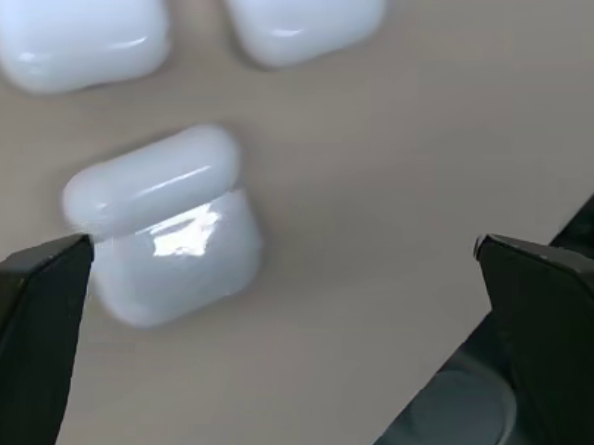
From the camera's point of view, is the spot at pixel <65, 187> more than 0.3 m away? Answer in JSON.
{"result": false}
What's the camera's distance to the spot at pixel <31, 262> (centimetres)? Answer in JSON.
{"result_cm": 7.6}
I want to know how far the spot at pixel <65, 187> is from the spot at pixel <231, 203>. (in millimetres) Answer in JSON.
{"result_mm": 49}
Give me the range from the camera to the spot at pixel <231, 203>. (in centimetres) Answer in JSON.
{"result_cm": 16.8}
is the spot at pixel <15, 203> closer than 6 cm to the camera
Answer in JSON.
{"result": false}
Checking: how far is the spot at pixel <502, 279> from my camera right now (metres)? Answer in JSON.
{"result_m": 0.098}
